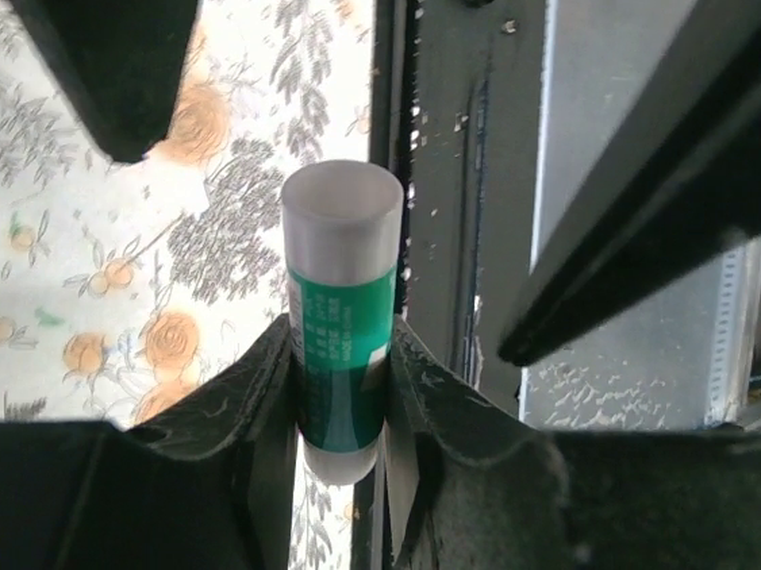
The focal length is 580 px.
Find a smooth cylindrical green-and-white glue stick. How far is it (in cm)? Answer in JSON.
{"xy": [341, 238], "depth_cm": 8.8}
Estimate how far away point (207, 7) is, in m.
0.272
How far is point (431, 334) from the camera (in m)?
0.385
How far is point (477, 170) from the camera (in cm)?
38.8
